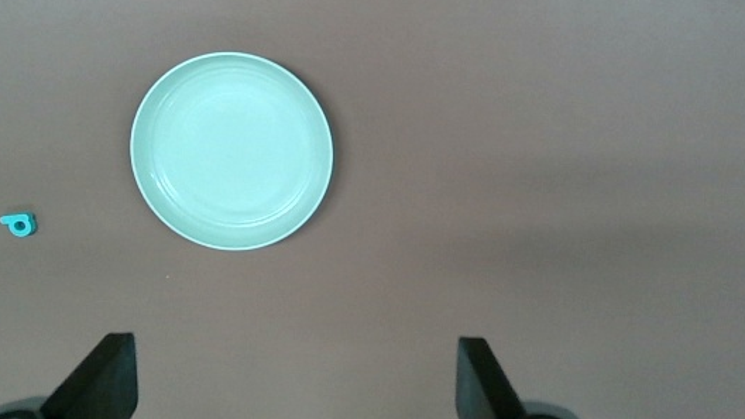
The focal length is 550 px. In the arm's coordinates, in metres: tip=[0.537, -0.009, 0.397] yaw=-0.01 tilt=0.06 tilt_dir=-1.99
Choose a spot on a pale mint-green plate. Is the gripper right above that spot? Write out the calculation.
Pale mint-green plate: pixel (232, 151)
Where the gripper would land: (331, 147)
Error right in the picture ≈ -0.102 m
Error up in the picture ≈ -0.006 m
Picture right, in the arm's axes = (cos(yaw), sin(yaw)) = (cos(-0.01), sin(-0.01)) = (1.000, -0.010)
Picture up, in the arm's axes = (-sin(yaw), cos(yaw)) = (0.010, 1.000)
Move = error right × picture right + error up × picture up = -0.102 × (1.000, -0.010) + (-0.006) × (0.010, 1.000) = (-0.102, -0.005) m
New position = tip + move = (0.537, -0.009) + (-0.102, -0.005) = (0.435, -0.014) m
Length of the move = √((-0.102)² + (-0.005)²) = 0.102 m
Lined up (within 0.02 m)? 0.102 ≥ 0.02, so no
